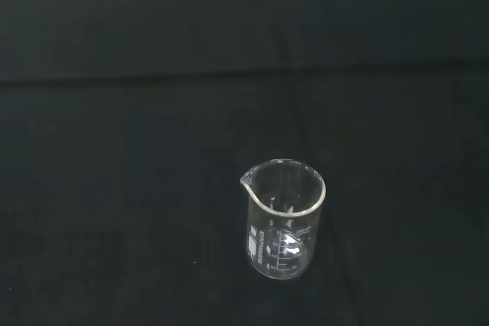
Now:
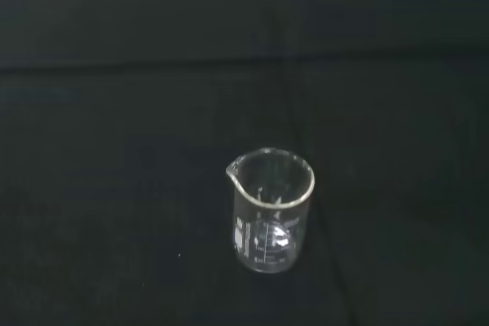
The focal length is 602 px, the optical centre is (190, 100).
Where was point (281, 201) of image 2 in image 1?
[293, 209]
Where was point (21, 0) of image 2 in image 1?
[36, 15]
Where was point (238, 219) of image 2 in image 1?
[252, 228]
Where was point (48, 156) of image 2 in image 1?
[67, 166]
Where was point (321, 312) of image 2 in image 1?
[332, 317]
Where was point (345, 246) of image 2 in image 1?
[354, 253]
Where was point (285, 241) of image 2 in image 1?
[297, 249]
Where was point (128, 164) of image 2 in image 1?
[144, 174]
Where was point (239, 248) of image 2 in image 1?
[252, 255]
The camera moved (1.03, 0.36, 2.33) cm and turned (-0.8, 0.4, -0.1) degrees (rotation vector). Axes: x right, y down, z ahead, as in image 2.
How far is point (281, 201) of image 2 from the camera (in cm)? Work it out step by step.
Match in image 1: (293, 209)
Lens distortion: small
Without the rotation = (293, 209) rotated by (0.8, -0.4, 0.1) degrees = (288, 200)
Parallax in x = 288 - 281 = 7 px, too small to triangulate
Estimated depth ≈ 54.8 cm
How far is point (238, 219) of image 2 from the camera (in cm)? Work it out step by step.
Match in image 1: (252, 228)
Lens distortion: small
Without the rotation = (252, 228) rotated by (0.8, -0.4, 0.1) degrees = (247, 219)
Parallax in x = 247 - 238 = 9 px, too small to triangulate
Estimated depth ≈ 52.4 cm
